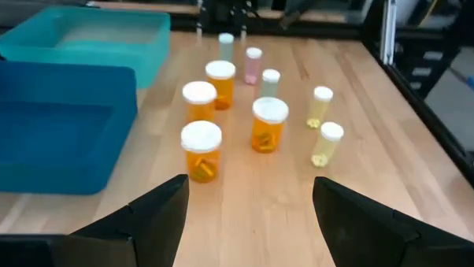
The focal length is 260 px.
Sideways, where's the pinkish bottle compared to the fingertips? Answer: 32 mm to the right
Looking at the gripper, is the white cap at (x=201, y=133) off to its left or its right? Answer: Left
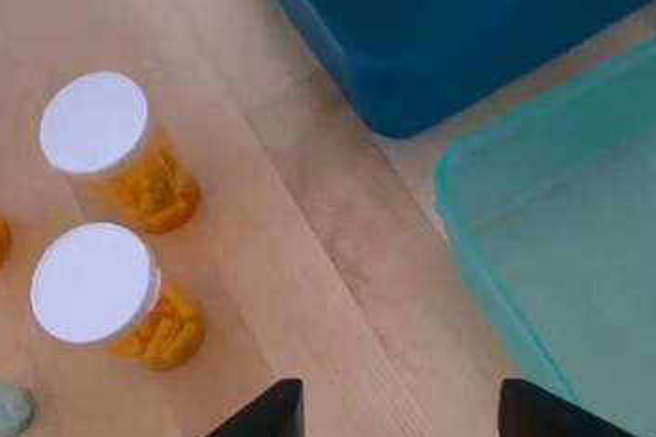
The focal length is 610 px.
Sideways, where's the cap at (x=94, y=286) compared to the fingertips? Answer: 93 mm to the left
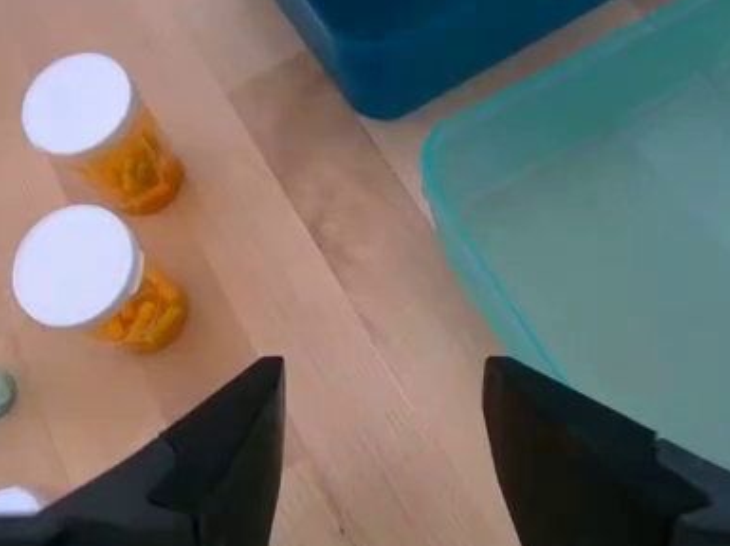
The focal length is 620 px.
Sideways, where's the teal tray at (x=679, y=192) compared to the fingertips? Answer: 136 mm to the right
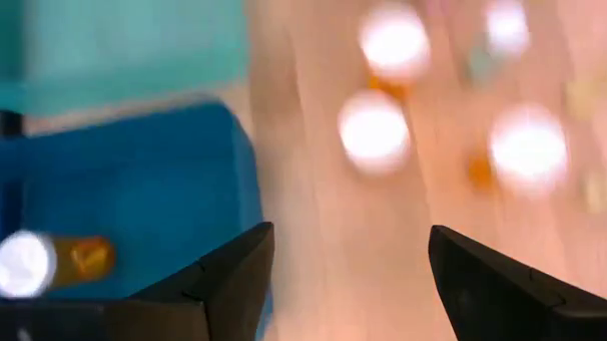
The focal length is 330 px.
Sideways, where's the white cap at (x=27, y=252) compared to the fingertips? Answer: 224 mm to the left
